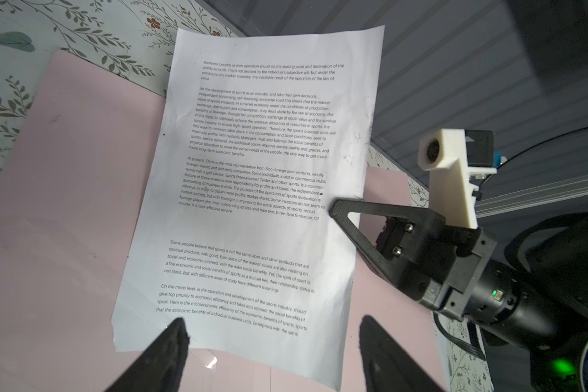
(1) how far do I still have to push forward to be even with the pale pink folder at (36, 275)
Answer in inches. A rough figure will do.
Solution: 3 inches.
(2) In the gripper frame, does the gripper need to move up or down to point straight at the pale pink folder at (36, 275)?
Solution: Down.
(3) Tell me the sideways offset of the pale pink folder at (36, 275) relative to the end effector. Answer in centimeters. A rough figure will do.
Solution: 18 centimeters to the left.
